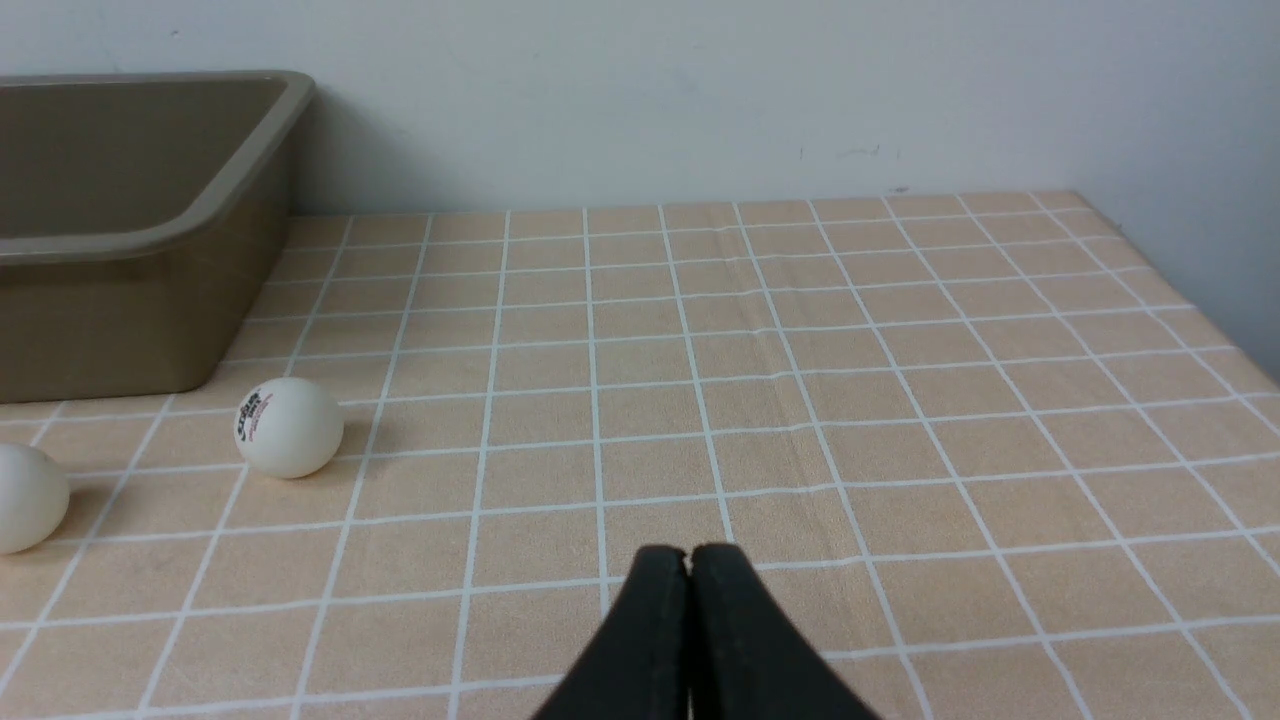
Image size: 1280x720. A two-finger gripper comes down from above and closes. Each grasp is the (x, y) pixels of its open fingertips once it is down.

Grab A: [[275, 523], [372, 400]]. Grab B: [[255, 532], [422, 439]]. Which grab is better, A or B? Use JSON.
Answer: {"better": "A", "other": "misses"}

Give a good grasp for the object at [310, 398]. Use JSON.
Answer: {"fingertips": [[215, 481], [379, 433]]}

